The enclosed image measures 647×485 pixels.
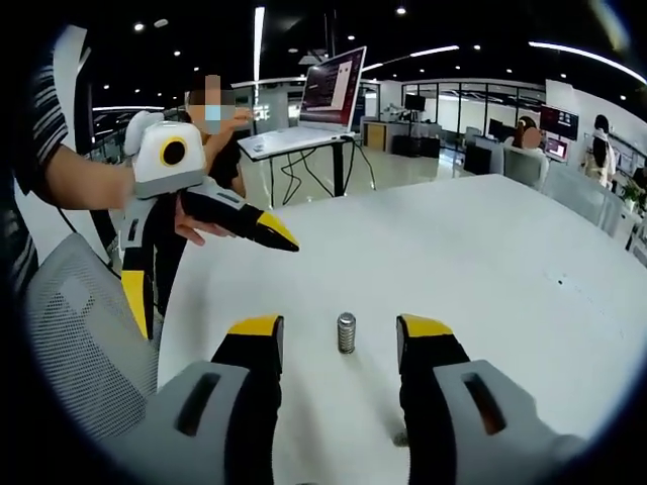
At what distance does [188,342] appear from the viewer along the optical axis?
0.622 ft

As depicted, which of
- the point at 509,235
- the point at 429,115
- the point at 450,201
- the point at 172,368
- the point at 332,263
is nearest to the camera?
the point at 172,368

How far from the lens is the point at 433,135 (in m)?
4.357

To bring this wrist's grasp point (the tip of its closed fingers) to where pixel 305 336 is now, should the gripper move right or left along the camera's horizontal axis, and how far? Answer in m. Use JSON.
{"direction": "left", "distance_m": 0.033}

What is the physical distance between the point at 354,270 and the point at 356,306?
2.80 inches

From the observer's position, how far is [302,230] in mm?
422

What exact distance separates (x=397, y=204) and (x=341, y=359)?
1.372 feet

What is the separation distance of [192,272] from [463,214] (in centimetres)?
60.1

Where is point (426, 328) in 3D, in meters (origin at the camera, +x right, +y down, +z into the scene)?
(0.043, 0.044, 0.085)

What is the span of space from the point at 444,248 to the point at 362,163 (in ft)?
11.979

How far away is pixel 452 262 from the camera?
0.313m

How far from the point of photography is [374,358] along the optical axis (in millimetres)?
185

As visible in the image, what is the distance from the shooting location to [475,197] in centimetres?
56.5

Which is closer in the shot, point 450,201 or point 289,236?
point 289,236

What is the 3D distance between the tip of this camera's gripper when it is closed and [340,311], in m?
0.122

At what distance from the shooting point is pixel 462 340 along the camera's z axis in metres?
0.186

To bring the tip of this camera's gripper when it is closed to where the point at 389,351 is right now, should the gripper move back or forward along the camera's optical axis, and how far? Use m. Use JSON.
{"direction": "forward", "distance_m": 0.065}

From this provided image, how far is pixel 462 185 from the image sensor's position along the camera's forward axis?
2.146 ft

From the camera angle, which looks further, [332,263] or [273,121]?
[273,121]

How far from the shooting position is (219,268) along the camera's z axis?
1.046 feet

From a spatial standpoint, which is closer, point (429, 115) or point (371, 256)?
point (371, 256)

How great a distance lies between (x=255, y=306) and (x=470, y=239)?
404mm

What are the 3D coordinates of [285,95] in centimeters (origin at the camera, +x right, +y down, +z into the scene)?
(-119.4, -346.7, 456.5)

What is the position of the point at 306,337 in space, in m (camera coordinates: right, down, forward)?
(-0.028, 0.114, 0.210)

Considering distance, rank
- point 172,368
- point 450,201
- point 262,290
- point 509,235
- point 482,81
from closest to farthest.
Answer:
point 172,368
point 262,290
point 509,235
point 450,201
point 482,81

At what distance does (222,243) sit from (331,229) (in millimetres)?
221

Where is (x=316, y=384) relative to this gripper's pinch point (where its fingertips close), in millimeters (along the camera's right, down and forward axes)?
(-19, 79, 36)
